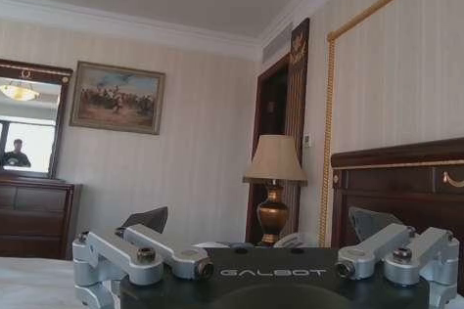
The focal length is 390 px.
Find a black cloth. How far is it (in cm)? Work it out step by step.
Position in the image: (12, 158)
Opposite edges: (0, 158), (28, 159)
Size in the image = √((28 - 0)² + (159 - 158)²) = 28 px
Physical size ≈ 22.4 cm
Distance = focal length · physical size / size in the image = 390 · 22.4 / 28 = 312.0 cm
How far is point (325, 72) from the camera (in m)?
2.531
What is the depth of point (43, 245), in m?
2.844
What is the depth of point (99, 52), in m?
3.602
